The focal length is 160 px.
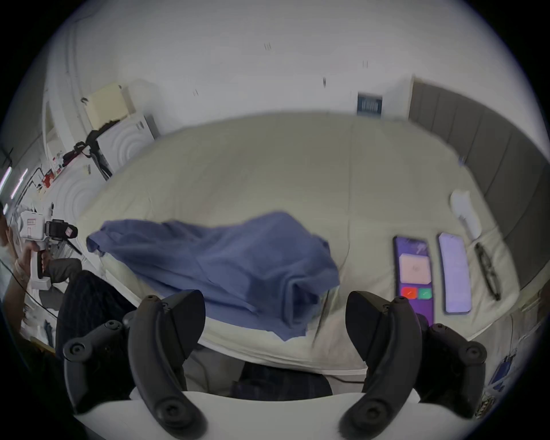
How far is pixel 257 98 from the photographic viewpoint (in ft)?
3.080

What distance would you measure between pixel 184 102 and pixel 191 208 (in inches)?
51.45

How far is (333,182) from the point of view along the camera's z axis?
35.7 cm

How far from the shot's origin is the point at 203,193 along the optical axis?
0.392 meters

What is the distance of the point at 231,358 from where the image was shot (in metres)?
0.165

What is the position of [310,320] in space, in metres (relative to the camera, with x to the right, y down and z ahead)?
(0.048, 0.137, 0.191)

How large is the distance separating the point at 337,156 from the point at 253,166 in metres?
0.243

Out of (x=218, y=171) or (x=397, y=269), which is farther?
(x=218, y=171)

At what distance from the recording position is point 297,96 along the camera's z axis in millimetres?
880

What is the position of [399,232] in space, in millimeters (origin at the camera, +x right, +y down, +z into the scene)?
(236, 23, 250)

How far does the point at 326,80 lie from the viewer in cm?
75.5

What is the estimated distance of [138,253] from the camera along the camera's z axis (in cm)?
24.8

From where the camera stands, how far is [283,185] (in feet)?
1.208

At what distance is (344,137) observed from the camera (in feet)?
1.686

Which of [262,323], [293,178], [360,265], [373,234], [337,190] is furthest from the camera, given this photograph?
[293,178]

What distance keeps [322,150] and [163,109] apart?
1585 millimetres

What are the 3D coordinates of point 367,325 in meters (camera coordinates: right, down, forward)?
(0.050, 0.056, 0.066)

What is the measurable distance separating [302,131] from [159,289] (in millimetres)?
679

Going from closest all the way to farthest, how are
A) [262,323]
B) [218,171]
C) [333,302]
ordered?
[262,323] < [333,302] < [218,171]

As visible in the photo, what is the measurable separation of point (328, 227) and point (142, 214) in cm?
50.5

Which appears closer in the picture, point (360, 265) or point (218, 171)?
point (360, 265)

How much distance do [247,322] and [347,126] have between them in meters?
0.778

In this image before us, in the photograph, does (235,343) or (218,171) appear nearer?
(235,343)
